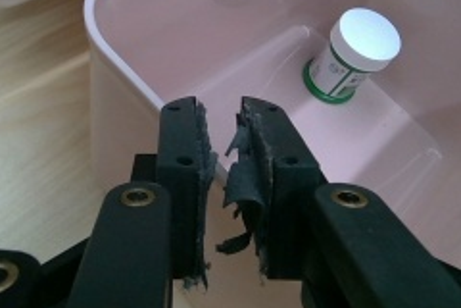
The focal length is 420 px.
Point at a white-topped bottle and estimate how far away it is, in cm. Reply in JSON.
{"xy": [363, 47], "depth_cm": 24.6}
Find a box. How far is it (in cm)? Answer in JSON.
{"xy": [460, 133], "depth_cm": 27.3}
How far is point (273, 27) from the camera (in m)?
0.295
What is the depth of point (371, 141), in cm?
28.3
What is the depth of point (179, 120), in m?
0.094
